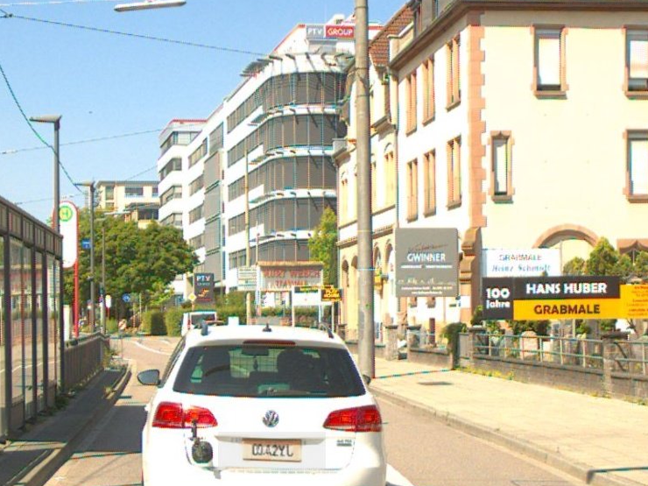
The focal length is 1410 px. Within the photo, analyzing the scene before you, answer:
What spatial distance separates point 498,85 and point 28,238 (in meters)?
32.7

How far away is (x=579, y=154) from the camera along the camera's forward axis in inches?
1902

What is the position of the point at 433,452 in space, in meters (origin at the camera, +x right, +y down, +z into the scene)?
(1.27, 2.31, 16.35)

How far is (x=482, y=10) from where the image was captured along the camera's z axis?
48.3 meters

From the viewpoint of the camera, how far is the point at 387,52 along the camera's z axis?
59.9m

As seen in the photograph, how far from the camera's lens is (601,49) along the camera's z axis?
4915 cm

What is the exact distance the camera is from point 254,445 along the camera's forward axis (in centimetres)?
887

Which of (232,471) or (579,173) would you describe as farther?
(579,173)

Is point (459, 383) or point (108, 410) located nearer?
point (108, 410)

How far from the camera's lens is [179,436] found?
30.2 ft

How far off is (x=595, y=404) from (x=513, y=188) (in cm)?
2629

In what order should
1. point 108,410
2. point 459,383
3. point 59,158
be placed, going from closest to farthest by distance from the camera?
point 108,410 < point 59,158 < point 459,383

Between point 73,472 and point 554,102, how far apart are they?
121 feet

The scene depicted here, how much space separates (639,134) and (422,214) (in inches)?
362

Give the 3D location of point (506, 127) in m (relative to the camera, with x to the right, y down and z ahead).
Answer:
(6.09, -3.66, 47.95)

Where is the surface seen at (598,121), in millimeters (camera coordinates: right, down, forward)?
(9244, -3893, 48469)

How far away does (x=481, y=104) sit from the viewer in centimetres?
4846

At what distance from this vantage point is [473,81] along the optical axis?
48.4 m

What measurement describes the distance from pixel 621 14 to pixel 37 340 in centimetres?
3472

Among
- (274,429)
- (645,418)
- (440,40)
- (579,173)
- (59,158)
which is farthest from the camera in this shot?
(440,40)

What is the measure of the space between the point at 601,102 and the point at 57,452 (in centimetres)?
3715

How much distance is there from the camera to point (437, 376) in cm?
3311
